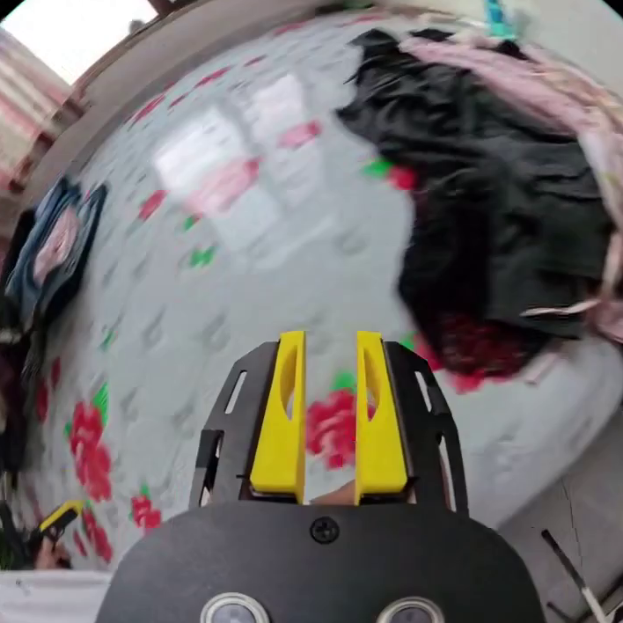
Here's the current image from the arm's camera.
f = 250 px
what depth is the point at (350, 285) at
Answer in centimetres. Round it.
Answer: 30 centimetres
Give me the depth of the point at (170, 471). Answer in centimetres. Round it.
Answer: 29 centimetres
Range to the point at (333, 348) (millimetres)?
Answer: 296 millimetres
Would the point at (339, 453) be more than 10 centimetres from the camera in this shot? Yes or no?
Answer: yes
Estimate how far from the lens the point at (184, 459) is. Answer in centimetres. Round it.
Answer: 29 centimetres
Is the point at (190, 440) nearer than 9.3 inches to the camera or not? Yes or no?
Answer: no
